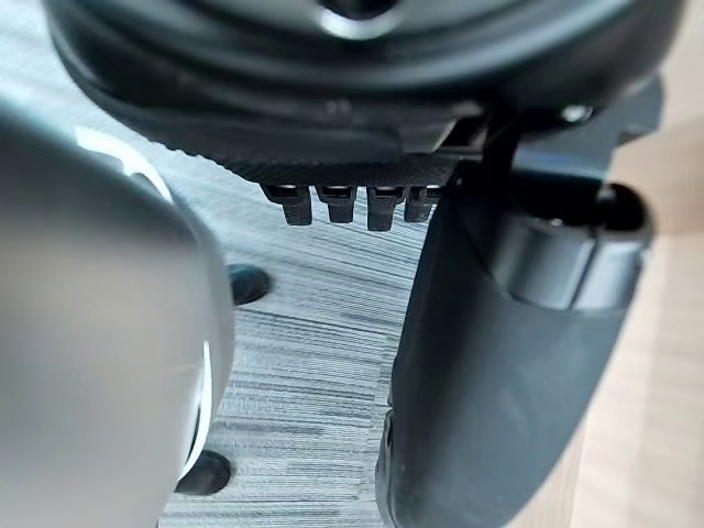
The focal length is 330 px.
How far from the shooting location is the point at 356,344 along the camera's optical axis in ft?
2.014

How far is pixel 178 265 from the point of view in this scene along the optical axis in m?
0.125

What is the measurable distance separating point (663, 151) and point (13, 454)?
563mm

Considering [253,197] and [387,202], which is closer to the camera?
[387,202]

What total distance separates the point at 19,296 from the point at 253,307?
0.496 m

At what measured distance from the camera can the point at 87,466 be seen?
87mm

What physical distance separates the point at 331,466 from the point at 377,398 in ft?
0.473

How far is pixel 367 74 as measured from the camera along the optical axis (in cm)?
4.1

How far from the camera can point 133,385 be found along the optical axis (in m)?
0.108

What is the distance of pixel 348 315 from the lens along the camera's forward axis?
1.998ft

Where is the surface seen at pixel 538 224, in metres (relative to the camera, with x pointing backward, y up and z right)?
(-0.041, 0.007, 0.021)

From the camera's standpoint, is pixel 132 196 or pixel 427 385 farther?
pixel 132 196

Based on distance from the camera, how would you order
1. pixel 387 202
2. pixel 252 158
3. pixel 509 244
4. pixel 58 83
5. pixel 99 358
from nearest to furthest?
pixel 509 244 → pixel 252 158 → pixel 99 358 → pixel 387 202 → pixel 58 83

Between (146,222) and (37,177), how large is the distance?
0.031 metres

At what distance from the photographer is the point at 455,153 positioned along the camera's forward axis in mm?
58

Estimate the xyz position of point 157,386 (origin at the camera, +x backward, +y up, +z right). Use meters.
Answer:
(-0.118, -0.039, -0.075)

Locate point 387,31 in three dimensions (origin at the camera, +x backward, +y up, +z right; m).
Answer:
(-0.038, 0.029, 0.002)

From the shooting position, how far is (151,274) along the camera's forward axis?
11.2cm

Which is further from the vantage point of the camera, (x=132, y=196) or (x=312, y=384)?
(x=312, y=384)

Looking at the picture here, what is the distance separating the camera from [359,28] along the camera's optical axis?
0.038 metres

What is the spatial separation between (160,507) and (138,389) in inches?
2.47

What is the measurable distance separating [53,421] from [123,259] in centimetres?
4.7

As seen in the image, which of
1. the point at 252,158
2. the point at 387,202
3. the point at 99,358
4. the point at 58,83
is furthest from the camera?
the point at 58,83
